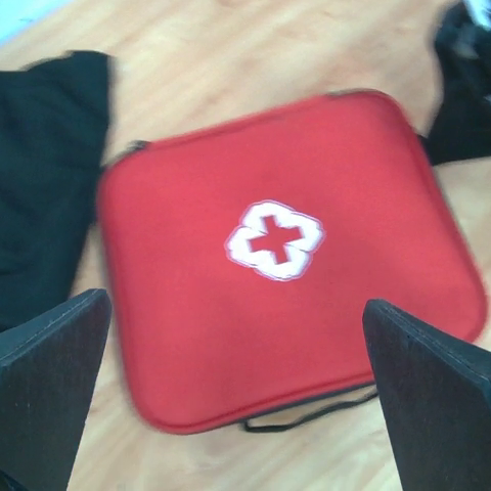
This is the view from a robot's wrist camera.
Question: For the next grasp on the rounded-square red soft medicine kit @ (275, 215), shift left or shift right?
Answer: Right.

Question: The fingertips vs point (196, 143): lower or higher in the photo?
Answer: Lower.

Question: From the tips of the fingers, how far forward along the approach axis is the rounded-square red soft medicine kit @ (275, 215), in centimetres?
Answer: About 14.4 centimetres.

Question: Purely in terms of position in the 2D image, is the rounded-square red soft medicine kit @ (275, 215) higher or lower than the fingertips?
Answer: Higher.

